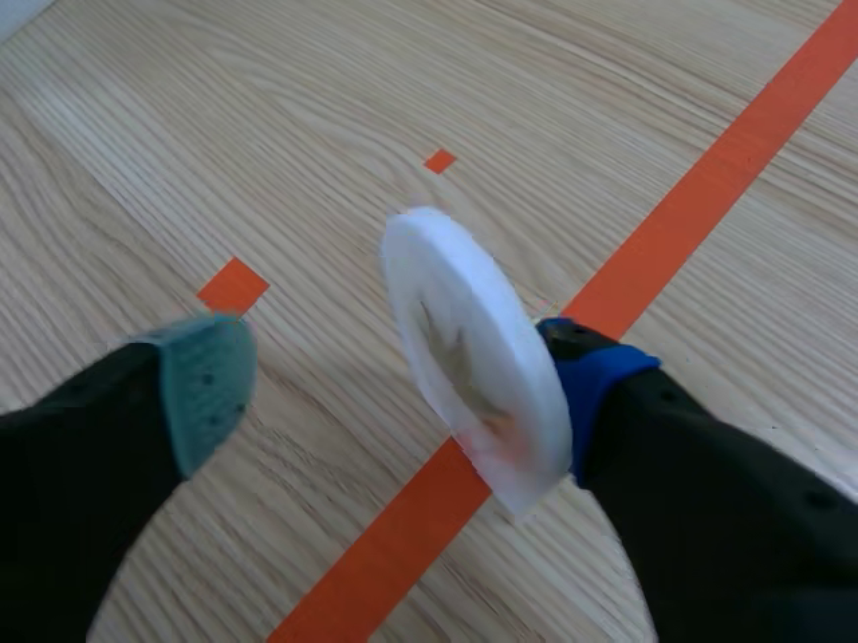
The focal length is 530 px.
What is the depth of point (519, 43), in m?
0.229
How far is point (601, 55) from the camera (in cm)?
22.2
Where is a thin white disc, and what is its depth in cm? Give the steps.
Pixel: (480, 362)
Edge pixels: (396, 215), (551, 488)
Size in the image = √((551 − 396)² + (488 − 215)²) = 314 px
Actual size ≈ 6.2 cm
Depth = focal length × actual size / size in the image = 530 × 6.2 / 314 = 10.5 cm
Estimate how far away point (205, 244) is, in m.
0.197
